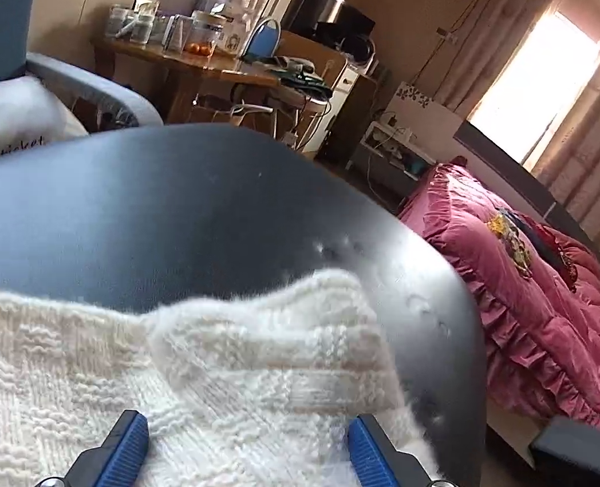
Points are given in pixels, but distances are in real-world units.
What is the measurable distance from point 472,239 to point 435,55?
2.262 m

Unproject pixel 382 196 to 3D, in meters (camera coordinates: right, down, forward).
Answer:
(0.615, -0.364, 2.571)

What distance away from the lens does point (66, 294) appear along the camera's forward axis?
0.191 metres

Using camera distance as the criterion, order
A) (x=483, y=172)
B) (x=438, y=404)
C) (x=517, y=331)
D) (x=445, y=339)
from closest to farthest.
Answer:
(x=438, y=404) < (x=445, y=339) < (x=517, y=331) < (x=483, y=172)

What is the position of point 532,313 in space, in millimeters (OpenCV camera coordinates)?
(656, 150, 818)

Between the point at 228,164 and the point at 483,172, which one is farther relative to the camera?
the point at 483,172

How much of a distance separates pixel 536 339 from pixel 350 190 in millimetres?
687

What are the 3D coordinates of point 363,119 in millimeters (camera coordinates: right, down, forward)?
(509, -972, 2599)

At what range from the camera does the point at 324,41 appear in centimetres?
216.1

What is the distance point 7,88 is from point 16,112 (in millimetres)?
102

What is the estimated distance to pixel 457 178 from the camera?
2.038 meters

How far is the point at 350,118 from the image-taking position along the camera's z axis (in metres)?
2.604

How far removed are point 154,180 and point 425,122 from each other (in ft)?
8.639

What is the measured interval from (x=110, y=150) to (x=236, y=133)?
26.0 centimetres

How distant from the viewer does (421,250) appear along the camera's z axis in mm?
546

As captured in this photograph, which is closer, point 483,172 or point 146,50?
point 146,50

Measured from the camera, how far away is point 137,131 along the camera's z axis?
0.433m

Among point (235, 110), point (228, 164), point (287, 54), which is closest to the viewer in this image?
point (228, 164)

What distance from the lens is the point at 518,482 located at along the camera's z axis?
88.8 cm

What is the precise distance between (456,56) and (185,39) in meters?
2.235

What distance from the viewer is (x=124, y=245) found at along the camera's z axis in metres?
0.253

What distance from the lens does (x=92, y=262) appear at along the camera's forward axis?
0.223 m

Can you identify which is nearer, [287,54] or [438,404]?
[438,404]
